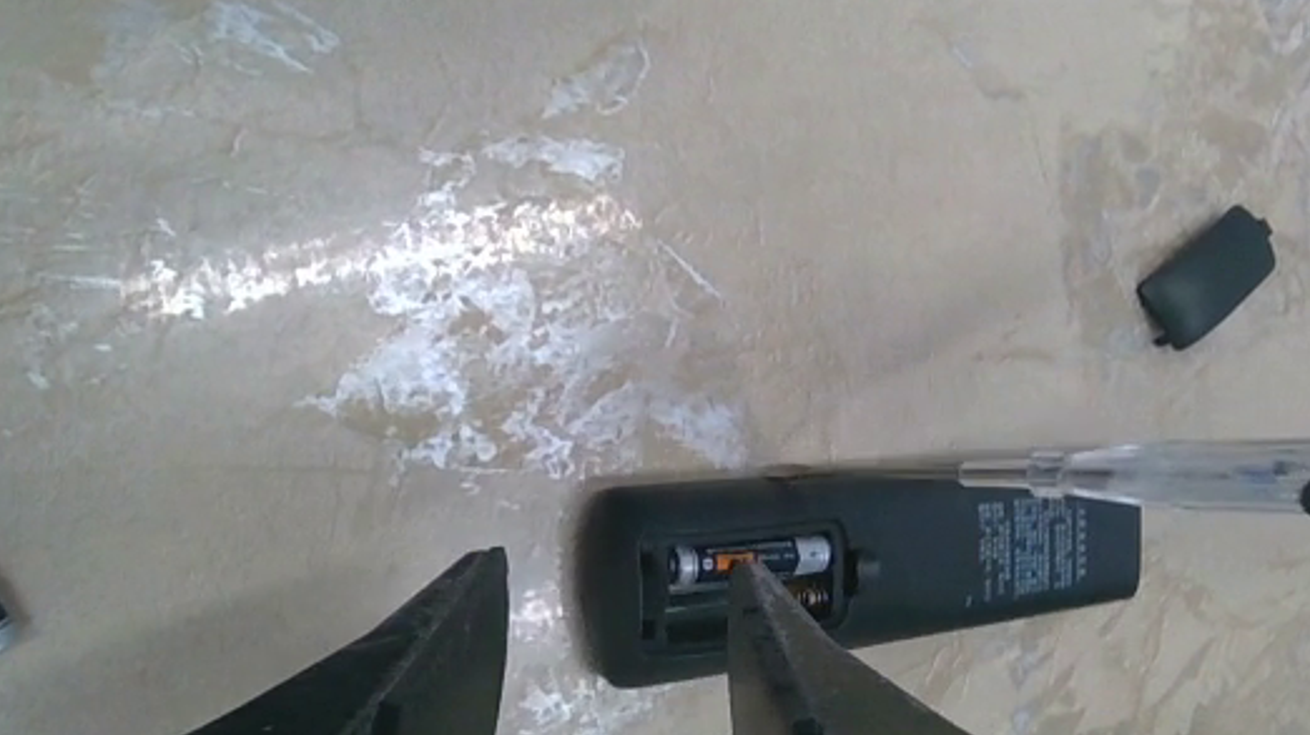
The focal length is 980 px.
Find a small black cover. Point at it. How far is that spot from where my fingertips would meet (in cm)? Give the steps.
Where the fingertips would meet: pixel (614, 578), depth ≈ 14.8 cm
Small black cover: pixel (1230, 259), depth ≈ 33.1 cm
Ahead = object depth - fingertip depth = 33.1 - 14.8 = 18.3 cm
Right of the fingertips ≈ 20.0 cm
Down from the fingertips ≈ -7.8 cm
Straight-line distance = sqrt(ahead^2 + right^2 + down^2) = sqrt(18.3^2 + 20.0^2 + (-7.8)^2) = 28.2 cm
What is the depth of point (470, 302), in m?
0.218
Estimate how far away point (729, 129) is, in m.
0.249
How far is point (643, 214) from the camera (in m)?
0.238
